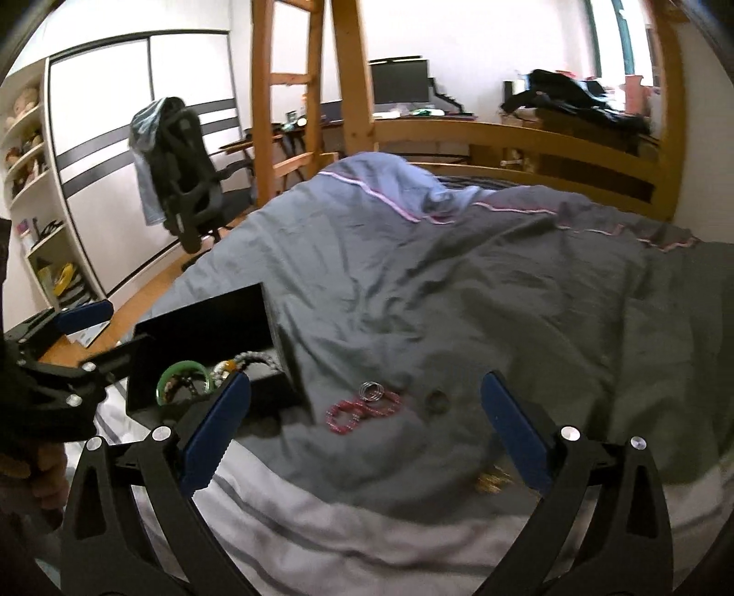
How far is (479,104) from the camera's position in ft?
4.882

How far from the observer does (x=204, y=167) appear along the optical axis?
1.119 meters

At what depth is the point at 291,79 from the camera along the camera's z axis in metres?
0.594

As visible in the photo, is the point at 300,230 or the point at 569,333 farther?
the point at 300,230

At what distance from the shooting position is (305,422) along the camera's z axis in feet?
0.780

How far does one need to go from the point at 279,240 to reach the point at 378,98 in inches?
68.01

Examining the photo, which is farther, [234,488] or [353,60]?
[353,60]

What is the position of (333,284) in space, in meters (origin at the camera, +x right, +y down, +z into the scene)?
(-0.046, -0.018, 0.381)

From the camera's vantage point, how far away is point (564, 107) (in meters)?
0.571

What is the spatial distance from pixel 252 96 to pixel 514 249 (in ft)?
2.201

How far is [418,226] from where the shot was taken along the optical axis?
0.500 meters

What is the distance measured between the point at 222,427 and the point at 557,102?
1.055 m

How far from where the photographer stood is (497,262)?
36.5cm

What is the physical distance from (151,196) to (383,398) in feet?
4.711

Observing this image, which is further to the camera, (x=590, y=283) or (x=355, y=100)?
(x=355, y=100)

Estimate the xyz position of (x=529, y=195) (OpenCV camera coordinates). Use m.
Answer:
(0.341, -0.216, 0.502)

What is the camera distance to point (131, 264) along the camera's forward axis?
149.6cm

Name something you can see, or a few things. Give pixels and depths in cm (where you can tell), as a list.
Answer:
- red bead bracelet (363, 411)
- grey duvet (459, 284): 35.1 cm
- dark ring (437, 400)
